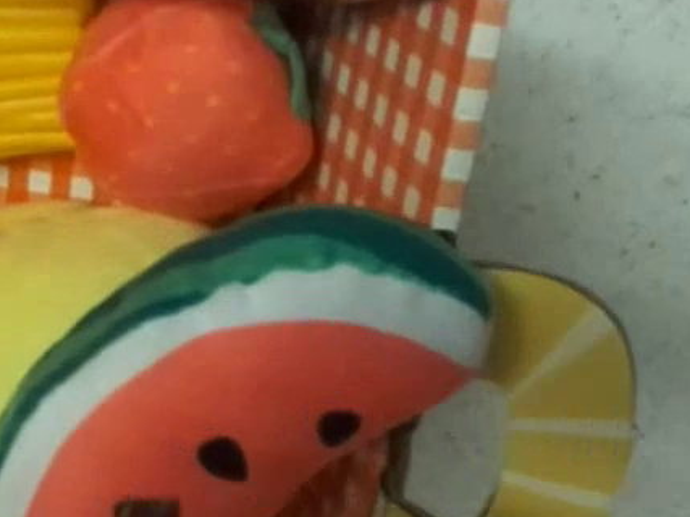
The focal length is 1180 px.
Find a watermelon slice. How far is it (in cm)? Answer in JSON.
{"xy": [296, 332], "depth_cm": 18.8}
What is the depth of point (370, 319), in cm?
18.8
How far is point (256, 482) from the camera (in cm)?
20.5
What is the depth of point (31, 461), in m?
0.205
